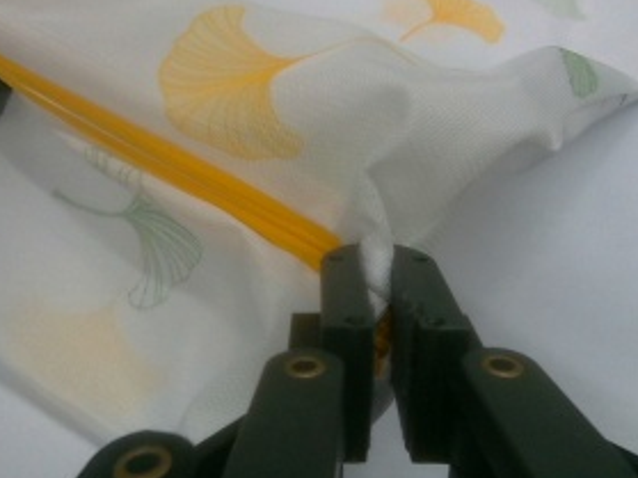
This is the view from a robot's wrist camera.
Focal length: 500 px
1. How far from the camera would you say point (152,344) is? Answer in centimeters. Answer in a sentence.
The distance from the camera to point (152,344) is 14.7 cm.
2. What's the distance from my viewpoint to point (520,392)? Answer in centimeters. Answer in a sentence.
The camera sees point (520,392) at a depth of 6.2 cm.
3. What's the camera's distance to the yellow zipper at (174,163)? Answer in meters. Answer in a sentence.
The yellow zipper at (174,163) lies at roughly 0.141 m from the camera.
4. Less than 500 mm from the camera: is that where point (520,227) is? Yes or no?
yes
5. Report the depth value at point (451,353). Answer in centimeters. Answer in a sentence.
Seen from the camera, point (451,353) lies at a depth of 7.5 cm.
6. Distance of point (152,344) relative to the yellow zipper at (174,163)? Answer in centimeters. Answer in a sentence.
From the yellow zipper at (174,163) to point (152,344) it is 5.3 cm.
